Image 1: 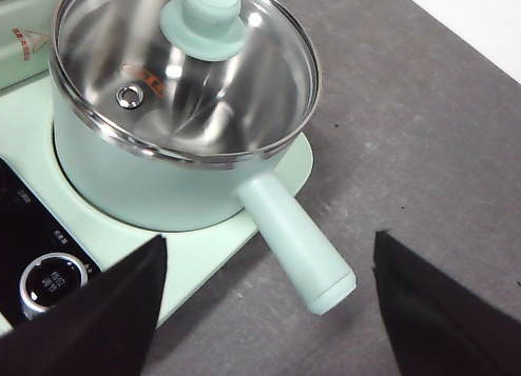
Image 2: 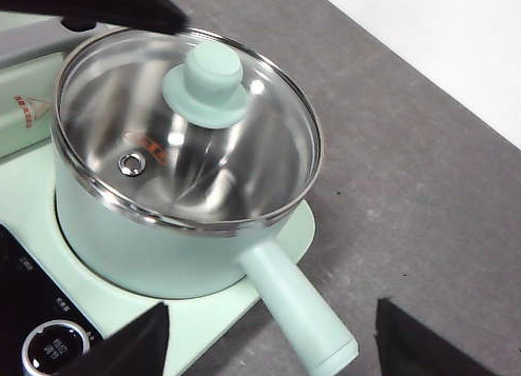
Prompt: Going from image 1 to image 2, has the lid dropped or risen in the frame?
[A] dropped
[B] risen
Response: A

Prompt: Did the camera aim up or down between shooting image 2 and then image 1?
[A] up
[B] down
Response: B

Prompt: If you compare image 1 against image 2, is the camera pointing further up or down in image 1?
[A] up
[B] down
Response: B

